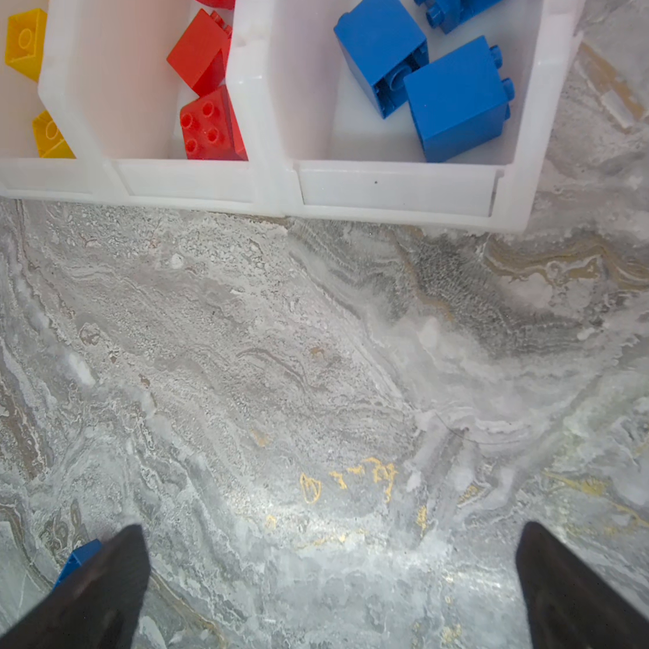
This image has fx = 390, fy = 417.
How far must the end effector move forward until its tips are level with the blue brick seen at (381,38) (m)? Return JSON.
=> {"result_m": 0.166}
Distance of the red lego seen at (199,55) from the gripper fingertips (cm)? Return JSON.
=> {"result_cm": 27.3}
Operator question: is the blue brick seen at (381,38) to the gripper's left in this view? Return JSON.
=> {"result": false}
